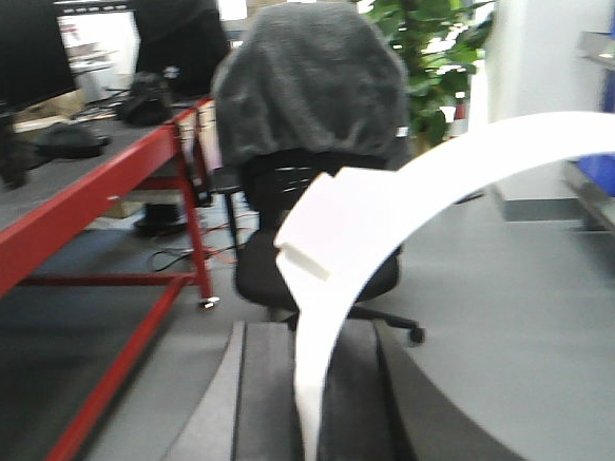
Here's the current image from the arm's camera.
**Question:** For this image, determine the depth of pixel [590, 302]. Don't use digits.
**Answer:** one hundred ninety-five centimetres

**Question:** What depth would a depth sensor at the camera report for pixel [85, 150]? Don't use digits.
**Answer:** one hundred forty-nine centimetres

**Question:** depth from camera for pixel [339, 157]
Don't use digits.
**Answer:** one hundred seventy-five centimetres

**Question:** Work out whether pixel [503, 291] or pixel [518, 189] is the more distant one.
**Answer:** pixel [518, 189]

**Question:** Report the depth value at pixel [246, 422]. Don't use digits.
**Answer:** eight centimetres

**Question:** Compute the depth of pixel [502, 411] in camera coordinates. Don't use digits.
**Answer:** one hundred fifty-two centimetres

